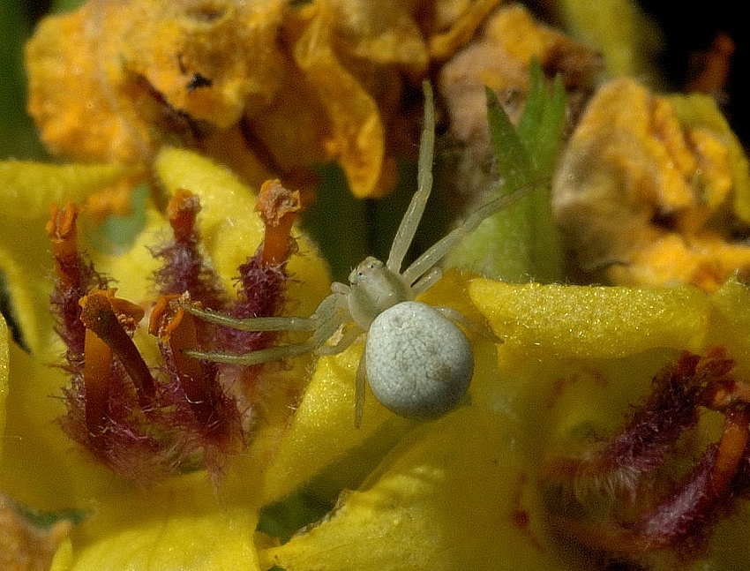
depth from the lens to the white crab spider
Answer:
From the viewpoint of this photo, the white crab spider is 5.7 cm away.
